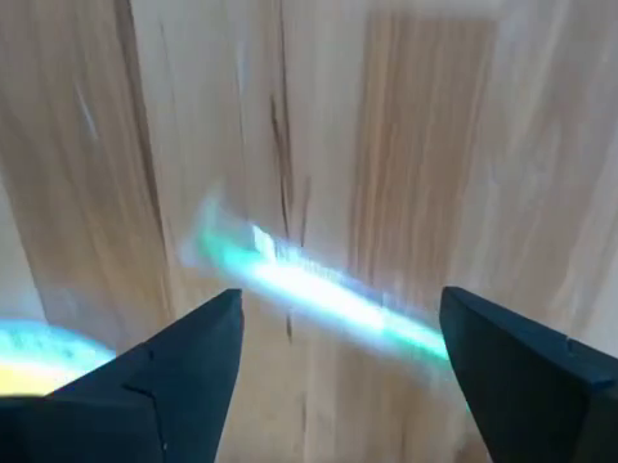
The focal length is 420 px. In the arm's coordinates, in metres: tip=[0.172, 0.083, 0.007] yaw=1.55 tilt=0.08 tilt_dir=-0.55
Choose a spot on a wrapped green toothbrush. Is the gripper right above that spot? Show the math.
Wrapped green toothbrush: at (314, 290)
Going straight down, the gripper lands at: (347, 280)
Error right in the image ≈ -0.009 m
Error up in the image ≈ -0.003 m
Image right, in the arm's axes = (cos(yaw), sin(yaw)) = (cos(1.55), sin(1.55)) = (0.021, 1.000)
Image up, in the arm's axes = (-sin(yaw), cos(yaw)) = (-1.000, 0.021)
Move = error right × image right + error up × image up = -0.009 × (0.021, 1.000) + (-0.003) × (-1.000, 0.021) = (0.003, -0.009) m
New position = tip + move = (0.172, 0.083) + (0.003, -0.009) = (0.175, 0.074) m
Length of the move = √(0.003² + (-0.009)²) = 0.009 m
Lined up (within 0.02 m)? 0.009 < 0.02, so yes
